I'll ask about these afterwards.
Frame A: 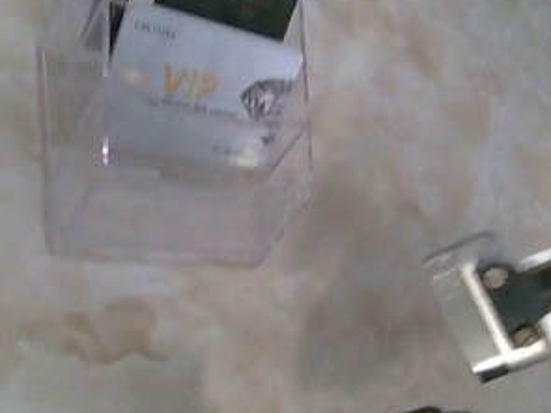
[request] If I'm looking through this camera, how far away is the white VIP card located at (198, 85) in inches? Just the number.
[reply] 12.0
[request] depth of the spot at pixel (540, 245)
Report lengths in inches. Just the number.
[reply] 20.7
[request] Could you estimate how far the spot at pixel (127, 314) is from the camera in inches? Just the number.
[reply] 11.6
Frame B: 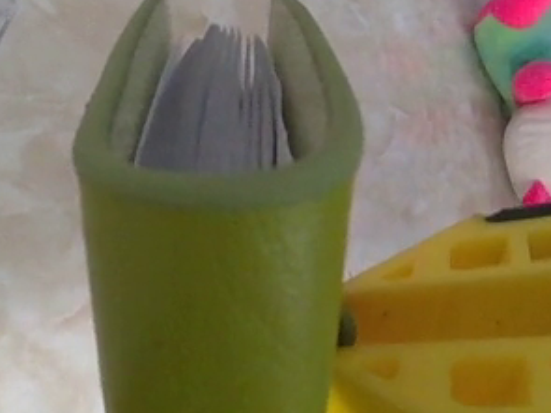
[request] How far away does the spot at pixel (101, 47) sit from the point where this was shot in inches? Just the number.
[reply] 11.3
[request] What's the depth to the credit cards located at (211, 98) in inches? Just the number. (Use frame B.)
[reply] 2.9
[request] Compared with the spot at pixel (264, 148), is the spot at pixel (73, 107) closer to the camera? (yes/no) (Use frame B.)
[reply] No.
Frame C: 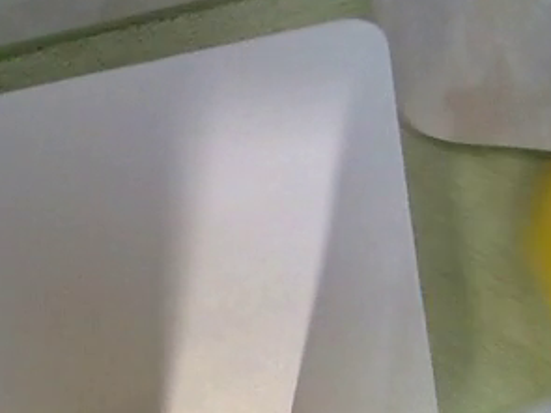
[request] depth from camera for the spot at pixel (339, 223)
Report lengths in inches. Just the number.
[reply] 4.2
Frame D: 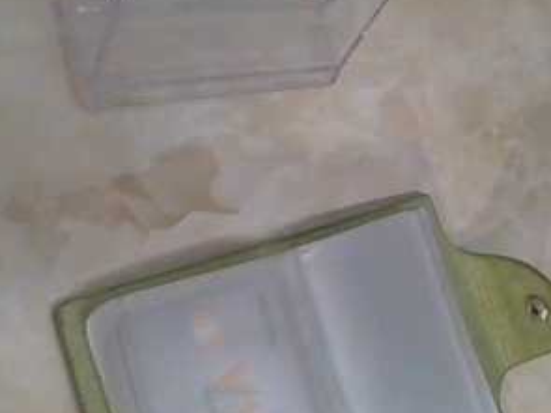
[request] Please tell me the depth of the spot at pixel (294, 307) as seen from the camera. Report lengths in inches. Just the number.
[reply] 9.6
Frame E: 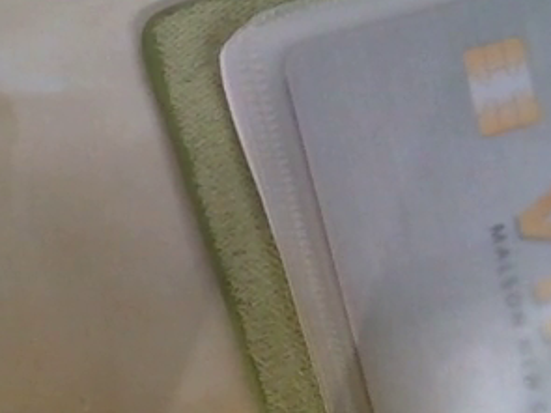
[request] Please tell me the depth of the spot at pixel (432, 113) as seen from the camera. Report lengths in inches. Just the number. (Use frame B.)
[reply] 19.2
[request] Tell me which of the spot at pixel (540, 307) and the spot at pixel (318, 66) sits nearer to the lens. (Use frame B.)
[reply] spot at pixel (318, 66)
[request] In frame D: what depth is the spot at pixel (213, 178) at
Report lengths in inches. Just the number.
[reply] 10.0
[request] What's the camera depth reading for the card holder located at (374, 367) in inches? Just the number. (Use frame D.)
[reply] 10.1
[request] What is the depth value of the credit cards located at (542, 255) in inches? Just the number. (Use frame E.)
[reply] 4.1
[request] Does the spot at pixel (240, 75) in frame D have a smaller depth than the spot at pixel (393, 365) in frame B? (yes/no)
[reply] No.
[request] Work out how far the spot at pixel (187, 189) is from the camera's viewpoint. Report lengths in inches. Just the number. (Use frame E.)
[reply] 3.6
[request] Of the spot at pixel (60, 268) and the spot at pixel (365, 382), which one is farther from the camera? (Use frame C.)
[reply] spot at pixel (365, 382)
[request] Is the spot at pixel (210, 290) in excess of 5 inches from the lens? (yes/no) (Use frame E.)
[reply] No.
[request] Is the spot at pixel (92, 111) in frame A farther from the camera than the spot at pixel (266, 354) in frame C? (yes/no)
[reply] Yes.
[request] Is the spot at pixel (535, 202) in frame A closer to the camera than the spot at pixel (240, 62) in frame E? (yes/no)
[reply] No.
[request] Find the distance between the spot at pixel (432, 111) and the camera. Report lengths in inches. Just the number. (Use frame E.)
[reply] 4.0
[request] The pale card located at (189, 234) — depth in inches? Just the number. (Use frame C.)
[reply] 3.9
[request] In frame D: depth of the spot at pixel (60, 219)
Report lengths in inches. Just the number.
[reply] 8.8
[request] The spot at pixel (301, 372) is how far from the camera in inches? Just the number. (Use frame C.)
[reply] 4.3
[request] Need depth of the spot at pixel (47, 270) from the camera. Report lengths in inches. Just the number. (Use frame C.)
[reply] 3.6
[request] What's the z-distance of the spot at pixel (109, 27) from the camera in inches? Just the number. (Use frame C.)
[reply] 4.5
